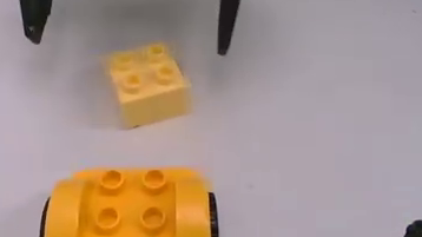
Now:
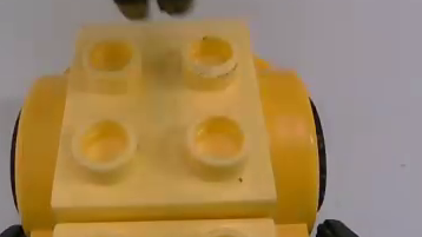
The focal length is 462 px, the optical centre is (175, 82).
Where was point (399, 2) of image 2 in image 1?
[343, 125]
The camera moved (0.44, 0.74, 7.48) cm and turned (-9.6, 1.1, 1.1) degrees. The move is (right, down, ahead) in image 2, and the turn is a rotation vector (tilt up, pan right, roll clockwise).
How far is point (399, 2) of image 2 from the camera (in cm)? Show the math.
In image 1: (343, 125)
Lens distortion: small
Without the rotation = (343, 125) rotated by (9.6, -1.1, -1.1) degrees = (333, 44)
Parallax in x = 333 - 399 = -66 px
Pixels from centre = 333 - 175 = 158 px
Depth = (focal length * move right - pixels from centre * move ahead) / parallax = (462 * 0.44 - 158 * 7.48) / (-66) = (203.28 - 1181.84) / (-66) = -978.56 / (-66) = 14.8 cm
